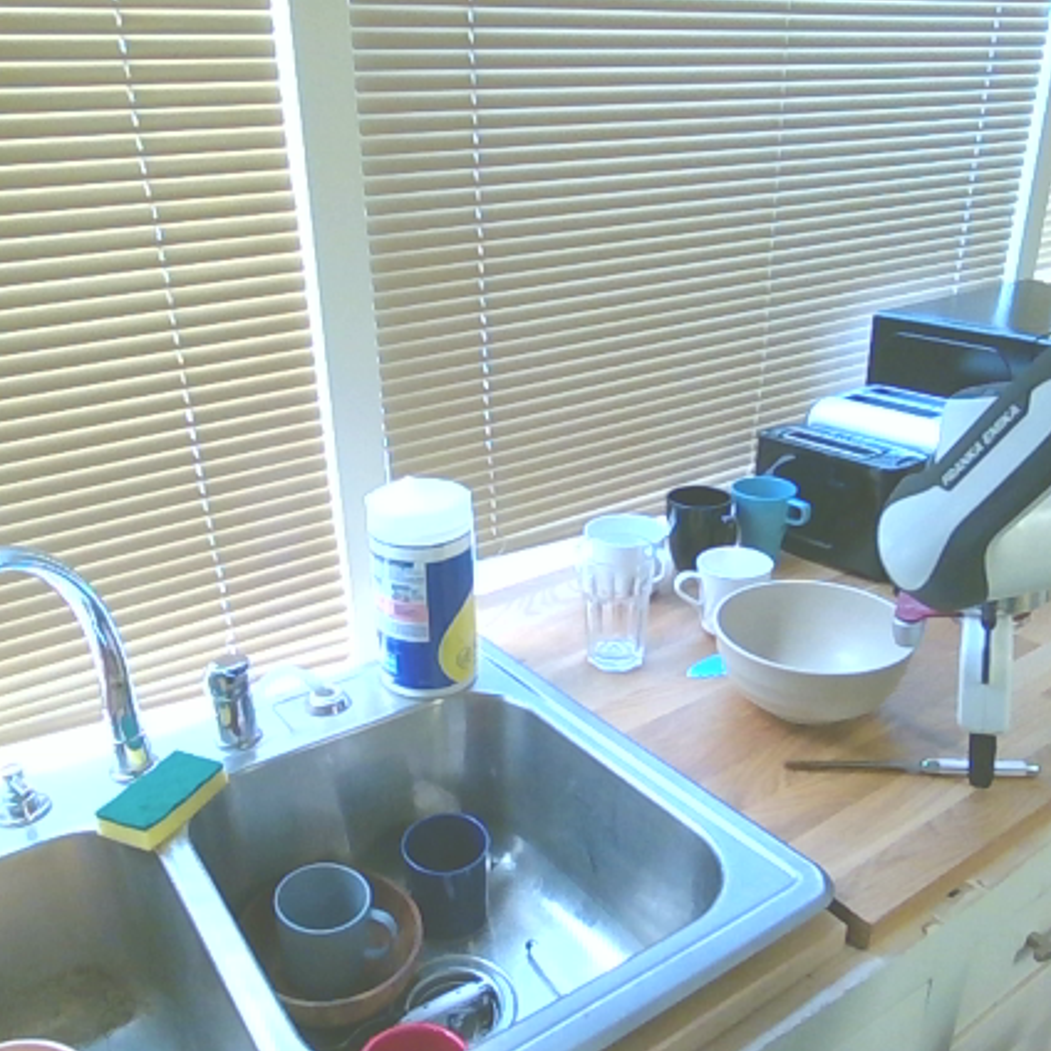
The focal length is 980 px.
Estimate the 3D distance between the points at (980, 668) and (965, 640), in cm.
2.6
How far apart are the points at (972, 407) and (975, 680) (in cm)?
20.6
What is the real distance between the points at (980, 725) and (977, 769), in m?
0.104
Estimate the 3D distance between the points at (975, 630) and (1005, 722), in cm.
7.2
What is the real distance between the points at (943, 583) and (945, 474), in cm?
7.6
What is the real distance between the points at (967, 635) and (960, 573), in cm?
13.9
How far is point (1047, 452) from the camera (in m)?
0.546
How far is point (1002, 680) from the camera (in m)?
0.735
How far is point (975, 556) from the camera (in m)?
0.633
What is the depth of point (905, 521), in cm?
66.7
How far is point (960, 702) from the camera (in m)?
0.754
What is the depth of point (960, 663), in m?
0.748
